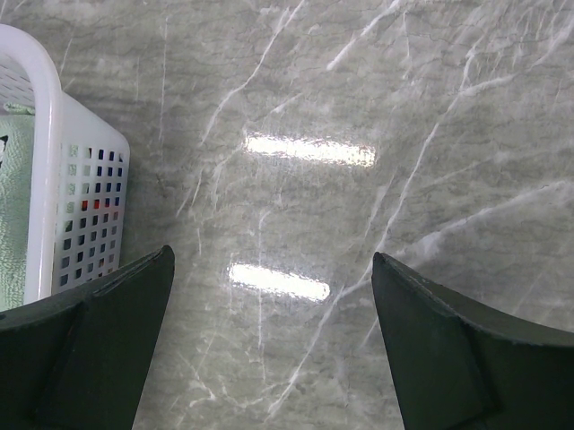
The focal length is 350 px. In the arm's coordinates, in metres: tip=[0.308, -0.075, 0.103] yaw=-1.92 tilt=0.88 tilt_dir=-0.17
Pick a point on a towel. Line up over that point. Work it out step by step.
Towel: at (16, 125)
Going straight down, the gripper lands at: (306, 240)
Error right in the picture ≈ -0.176 m
Error up in the picture ≈ 0.072 m
Picture right, in the arm's axes = (cos(yaw), sin(yaw)) = (cos(-1.92), sin(-1.92)) = (-0.342, -0.940)
Picture up, in the arm's axes = (-sin(yaw), cos(yaw)) = (0.940, -0.342)
Move = error right × picture right + error up × picture up = -0.176 × (-0.342, -0.940) + 0.072 × (0.940, -0.342) = (0.128, 0.141) m
New position = tip + move = (0.308, -0.075) + (0.128, 0.141) = (0.436, 0.066) m
Distance to move = √(0.128² + 0.141²) = 0.190 m
Lined up already (within 0.02 m)? 0.190 ≥ 0.02, so no
